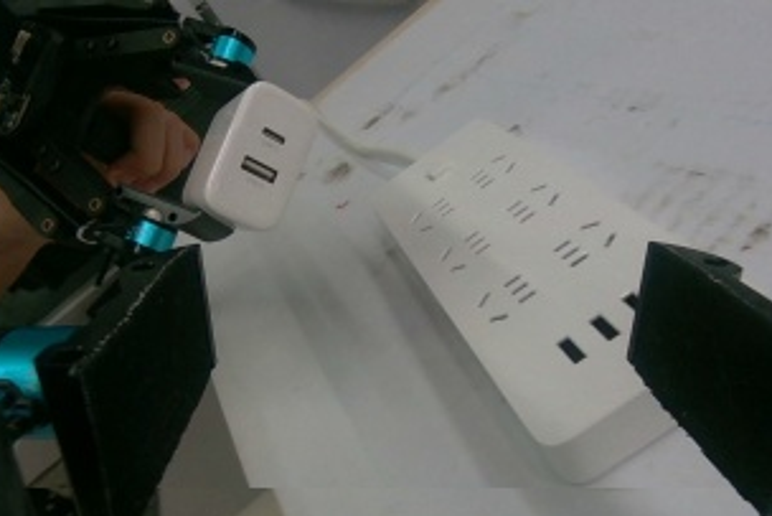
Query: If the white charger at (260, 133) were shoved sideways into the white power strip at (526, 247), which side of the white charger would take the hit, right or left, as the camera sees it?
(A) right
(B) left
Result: A
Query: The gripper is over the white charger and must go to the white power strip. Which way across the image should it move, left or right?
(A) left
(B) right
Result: B
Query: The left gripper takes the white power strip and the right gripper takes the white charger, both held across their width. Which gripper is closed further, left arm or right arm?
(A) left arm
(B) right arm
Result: B
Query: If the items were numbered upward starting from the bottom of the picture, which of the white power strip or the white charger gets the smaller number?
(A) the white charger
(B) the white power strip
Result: B
